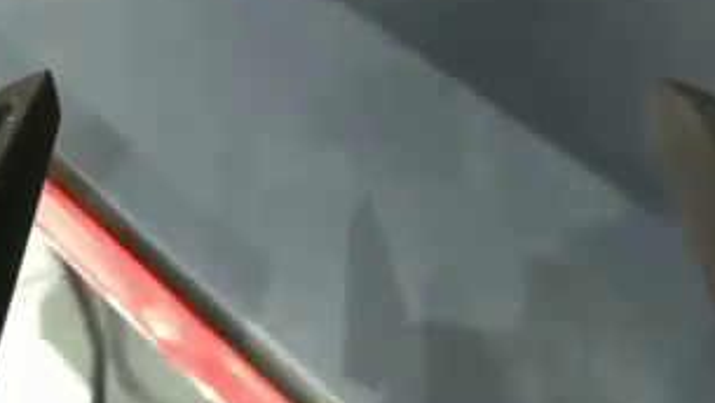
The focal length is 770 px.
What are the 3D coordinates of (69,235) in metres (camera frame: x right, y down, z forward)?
(-0.127, 0.015, 0.333)

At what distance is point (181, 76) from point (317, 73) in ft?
0.209

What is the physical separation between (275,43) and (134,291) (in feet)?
0.427

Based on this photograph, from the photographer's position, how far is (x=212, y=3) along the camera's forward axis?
364mm

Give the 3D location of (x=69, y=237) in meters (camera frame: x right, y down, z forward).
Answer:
(-0.127, 0.016, 0.333)

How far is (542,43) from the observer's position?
356 millimetres

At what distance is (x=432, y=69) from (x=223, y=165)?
10.5cm

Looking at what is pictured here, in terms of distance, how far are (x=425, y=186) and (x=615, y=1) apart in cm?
13.3

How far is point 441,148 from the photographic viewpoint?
338 millimetres

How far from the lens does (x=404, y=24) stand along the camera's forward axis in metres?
0.360

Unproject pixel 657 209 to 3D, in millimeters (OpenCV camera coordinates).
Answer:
(125, 2, 329)

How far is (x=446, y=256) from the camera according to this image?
1.055 feet

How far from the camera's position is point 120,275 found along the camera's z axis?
324 mm

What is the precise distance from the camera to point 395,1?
36.4cm

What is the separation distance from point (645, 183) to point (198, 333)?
0.648ft

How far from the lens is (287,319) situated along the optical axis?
12.30 inches

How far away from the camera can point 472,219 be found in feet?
1.073

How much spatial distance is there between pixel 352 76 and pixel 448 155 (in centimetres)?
5.8
